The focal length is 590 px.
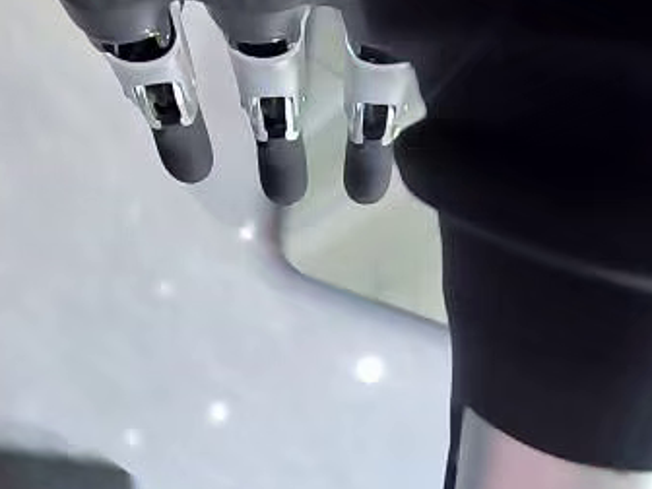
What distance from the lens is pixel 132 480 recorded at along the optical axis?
176mm

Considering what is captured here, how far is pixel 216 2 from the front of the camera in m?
0.077

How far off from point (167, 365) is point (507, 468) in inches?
5.88

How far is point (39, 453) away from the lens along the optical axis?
17.2cm

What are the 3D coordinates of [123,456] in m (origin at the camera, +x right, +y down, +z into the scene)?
(-0.059, 0.063, 0.177)

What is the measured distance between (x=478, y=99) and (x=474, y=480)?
0.041 m

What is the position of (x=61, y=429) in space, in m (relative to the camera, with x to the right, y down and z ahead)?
(-0.075, 0.054, 0.176)

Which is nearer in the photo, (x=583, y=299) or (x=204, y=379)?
(x=583, y=299)

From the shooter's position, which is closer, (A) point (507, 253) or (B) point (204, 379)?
(A) point (507, 253)

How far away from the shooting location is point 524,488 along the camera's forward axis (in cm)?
5.7

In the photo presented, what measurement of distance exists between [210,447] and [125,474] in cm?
2.5

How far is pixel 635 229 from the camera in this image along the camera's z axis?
0.042m

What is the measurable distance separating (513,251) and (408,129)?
0.018 metres

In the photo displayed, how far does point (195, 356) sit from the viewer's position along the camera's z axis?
0.635 ft

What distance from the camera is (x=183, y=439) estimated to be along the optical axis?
0.184 meters

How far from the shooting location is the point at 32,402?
0.580ft

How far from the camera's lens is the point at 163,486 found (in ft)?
0.583

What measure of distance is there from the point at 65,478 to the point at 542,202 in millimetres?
170

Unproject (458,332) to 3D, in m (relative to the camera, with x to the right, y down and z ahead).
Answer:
(0.015, 0.010, 0.063)

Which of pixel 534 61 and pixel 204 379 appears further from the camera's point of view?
pixel 204 379
